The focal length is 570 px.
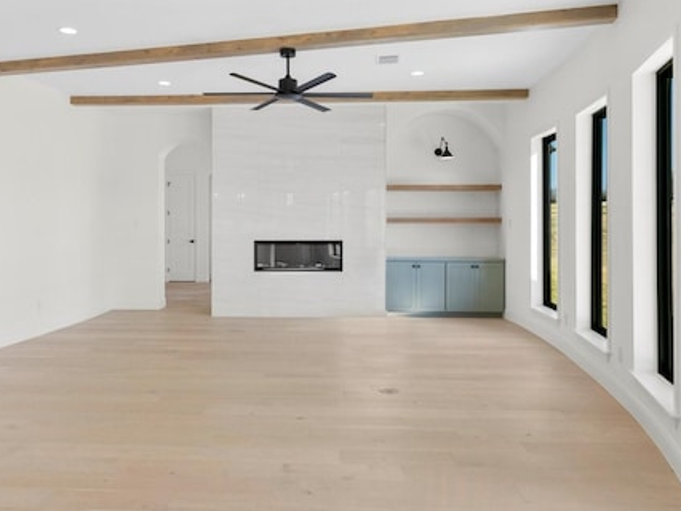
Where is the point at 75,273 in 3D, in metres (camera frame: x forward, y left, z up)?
(6.71, 3.23, -0.22)

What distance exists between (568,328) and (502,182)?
2850mm

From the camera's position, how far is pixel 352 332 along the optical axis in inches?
253

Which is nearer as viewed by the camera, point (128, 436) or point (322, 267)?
point (128, 436)

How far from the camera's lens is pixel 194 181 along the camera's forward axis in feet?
35.3

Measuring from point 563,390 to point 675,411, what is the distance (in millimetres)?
1427

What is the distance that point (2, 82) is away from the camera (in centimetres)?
528

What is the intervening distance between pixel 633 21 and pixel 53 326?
6105 millimetres

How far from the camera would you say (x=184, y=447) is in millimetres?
3076

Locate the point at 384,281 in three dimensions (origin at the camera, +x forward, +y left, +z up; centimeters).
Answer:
(752, -54, -33)

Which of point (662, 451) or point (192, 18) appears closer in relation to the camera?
point (662, 451)

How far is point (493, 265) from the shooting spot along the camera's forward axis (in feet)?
24.8

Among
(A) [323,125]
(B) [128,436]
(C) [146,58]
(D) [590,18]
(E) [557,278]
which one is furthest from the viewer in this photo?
(A) [323,125]

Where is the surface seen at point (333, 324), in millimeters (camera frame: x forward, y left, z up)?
(6894, 105, -814)

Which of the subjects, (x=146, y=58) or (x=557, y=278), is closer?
(x=146, y=58)

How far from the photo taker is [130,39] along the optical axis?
4.42 meters

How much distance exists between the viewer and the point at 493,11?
401cm

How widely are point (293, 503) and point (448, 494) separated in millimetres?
700

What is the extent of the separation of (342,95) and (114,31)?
6.59ft

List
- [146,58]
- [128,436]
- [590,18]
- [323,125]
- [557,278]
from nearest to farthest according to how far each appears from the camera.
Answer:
[128,436] → [590,18] → [146,58] → [557,278] → [323,125]

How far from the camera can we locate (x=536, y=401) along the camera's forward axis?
411 cm

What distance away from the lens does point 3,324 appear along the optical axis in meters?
5.43

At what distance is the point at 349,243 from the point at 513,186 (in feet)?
6.97
